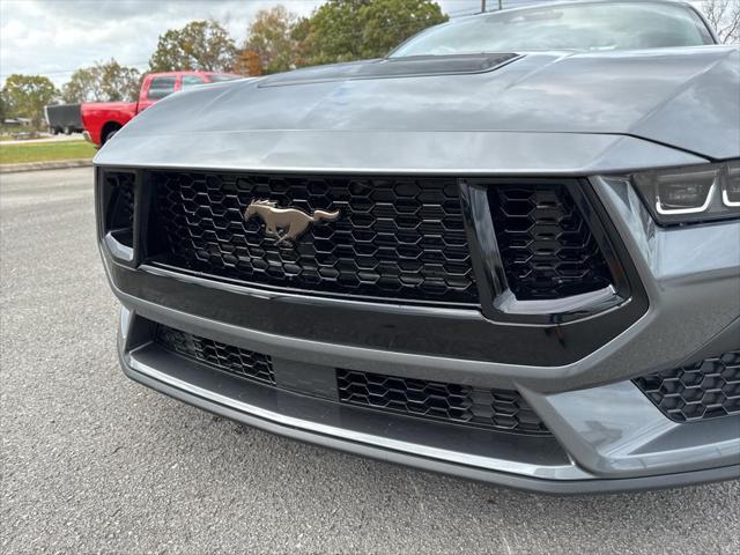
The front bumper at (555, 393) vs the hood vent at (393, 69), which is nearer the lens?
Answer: front bumper
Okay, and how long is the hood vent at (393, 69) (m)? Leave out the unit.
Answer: 0.69
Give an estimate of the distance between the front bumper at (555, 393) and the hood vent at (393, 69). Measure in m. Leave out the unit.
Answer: 0.96
